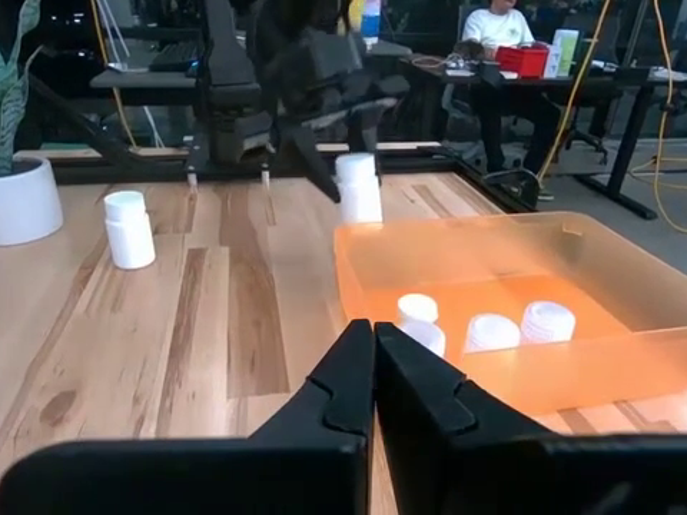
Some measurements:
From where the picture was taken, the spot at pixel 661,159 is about 3.9 meters away.
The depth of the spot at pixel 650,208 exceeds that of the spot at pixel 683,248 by 0.5 meters.
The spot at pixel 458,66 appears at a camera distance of 2.5 meters.
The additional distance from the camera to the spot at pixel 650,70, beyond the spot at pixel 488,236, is 2.3 meters.
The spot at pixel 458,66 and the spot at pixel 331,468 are 2.8 meters apart.
